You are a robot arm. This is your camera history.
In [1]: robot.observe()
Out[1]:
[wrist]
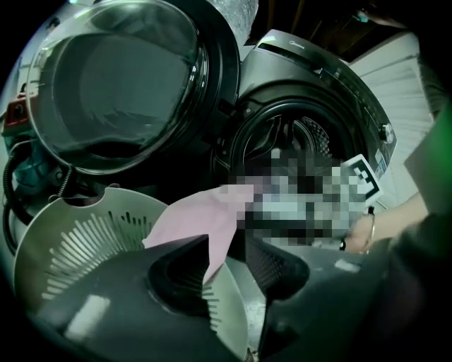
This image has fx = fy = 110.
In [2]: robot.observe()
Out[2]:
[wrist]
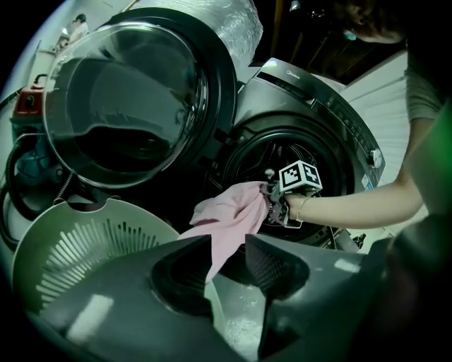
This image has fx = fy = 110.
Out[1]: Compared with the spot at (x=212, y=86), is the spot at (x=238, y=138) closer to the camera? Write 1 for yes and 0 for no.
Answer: 0
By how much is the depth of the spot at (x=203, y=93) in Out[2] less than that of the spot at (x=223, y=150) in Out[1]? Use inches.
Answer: 5.7 inches
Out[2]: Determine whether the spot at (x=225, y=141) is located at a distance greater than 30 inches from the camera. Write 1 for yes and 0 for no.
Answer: 0
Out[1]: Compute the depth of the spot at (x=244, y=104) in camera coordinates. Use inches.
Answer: 9.7 inches
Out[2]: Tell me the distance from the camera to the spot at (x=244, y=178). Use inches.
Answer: 30.0 inches
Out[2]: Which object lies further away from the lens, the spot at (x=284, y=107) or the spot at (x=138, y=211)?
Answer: the spot at (x=284, y=107)
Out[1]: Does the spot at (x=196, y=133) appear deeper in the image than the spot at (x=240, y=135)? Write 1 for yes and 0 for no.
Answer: 0
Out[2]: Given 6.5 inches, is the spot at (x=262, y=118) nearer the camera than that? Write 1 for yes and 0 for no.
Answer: 0
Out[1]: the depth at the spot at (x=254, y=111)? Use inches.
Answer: 9.8 inches
